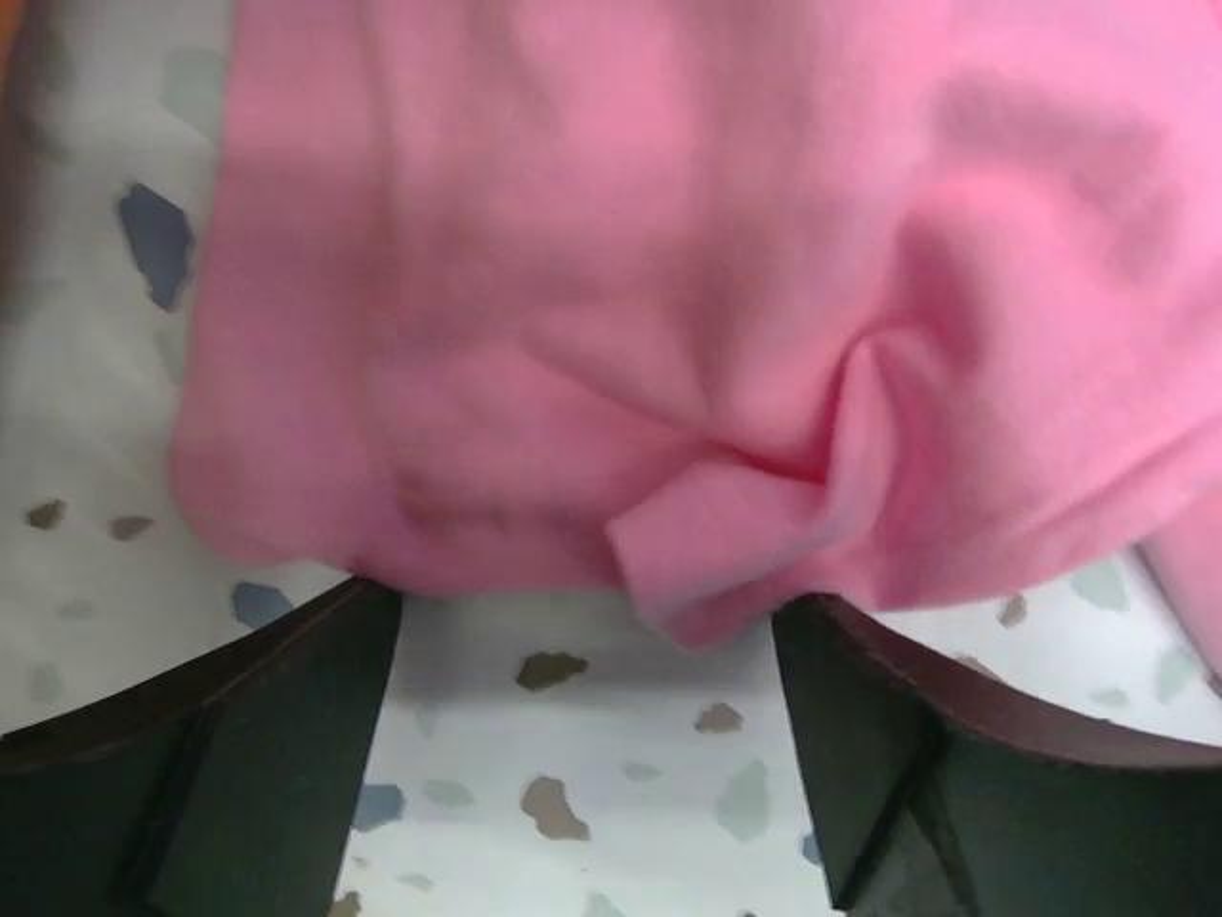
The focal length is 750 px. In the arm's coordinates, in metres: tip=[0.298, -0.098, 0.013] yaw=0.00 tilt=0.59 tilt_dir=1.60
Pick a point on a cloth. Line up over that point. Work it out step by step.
Cloth: at (715, 306)
Where the gripper would land: (582, 586)
Gap right in the image ≈ 0.023 m
Gap up in the image ≈ 0.055 m
Image right, in the arm's axes = (cos(yaw), sin(yaw)) = (cos(0.00), sin(0.00)) = (1.000, 0.000)
Image up, in the arm's axes = (-sin(yaw), cos(yaw)) = (0.000, 1.000)
Move = gap right * image right + gap up * image up = 0.023 * (1.000, 0.000) + 0.055 * (0.000, 1.000) = (0.023, 0.055) m
Target = tip + move = (0.298, -0.098) + (0.023, 0.055) = (0.321, -0.043) m
Length of the move = sqrt(0.023^2 + 0.055^2) = 0.060 m
Already lined up (within 0.02 m)? 0.060 >= 0.02, so no
